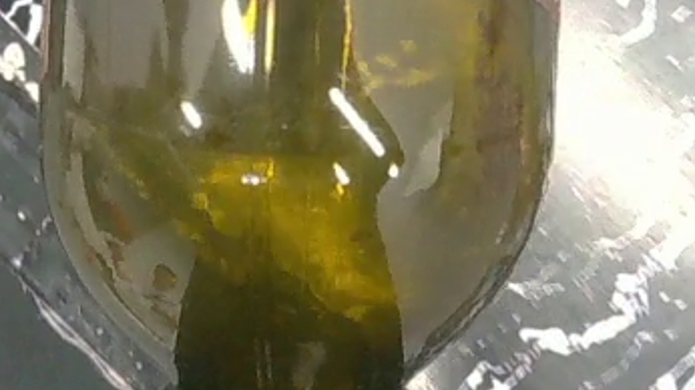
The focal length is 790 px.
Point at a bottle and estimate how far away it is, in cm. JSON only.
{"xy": [300, 45], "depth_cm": 8.9}
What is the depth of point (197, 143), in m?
0.09
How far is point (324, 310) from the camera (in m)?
0.10
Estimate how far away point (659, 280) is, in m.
0.36
